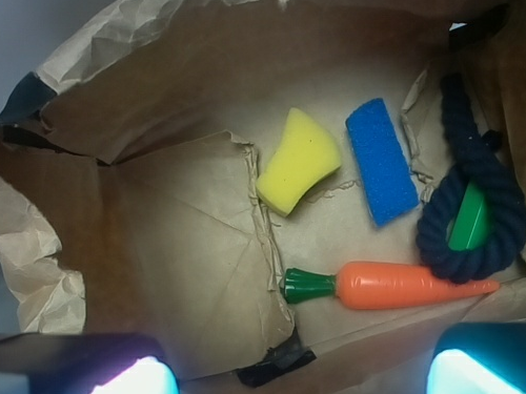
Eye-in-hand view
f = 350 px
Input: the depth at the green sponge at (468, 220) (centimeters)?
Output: around 19.4 centimeters
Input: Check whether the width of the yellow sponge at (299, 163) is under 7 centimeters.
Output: yes
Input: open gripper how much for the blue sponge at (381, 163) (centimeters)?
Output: around 2.7 centimeters
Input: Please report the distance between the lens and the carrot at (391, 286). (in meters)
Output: around 0.202 meters
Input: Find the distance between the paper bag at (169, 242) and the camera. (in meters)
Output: around 0.229 meters
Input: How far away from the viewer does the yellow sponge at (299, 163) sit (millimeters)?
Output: around 195 millimeters
